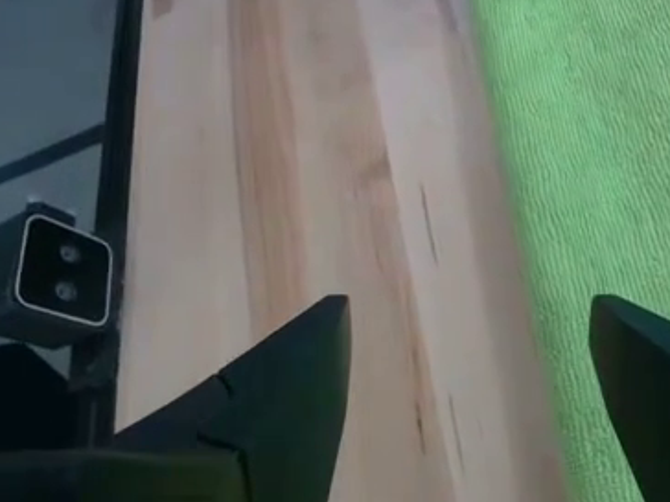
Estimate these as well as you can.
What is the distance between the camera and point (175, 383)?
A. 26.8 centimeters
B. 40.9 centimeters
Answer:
A.
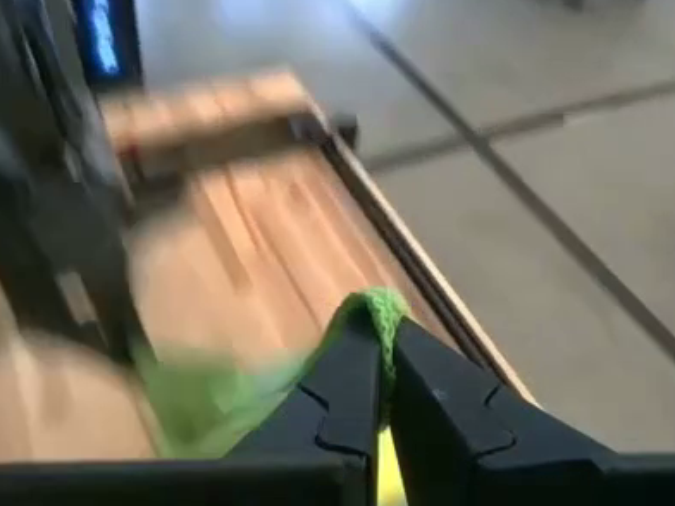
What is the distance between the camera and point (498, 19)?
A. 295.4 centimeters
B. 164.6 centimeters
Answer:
A.
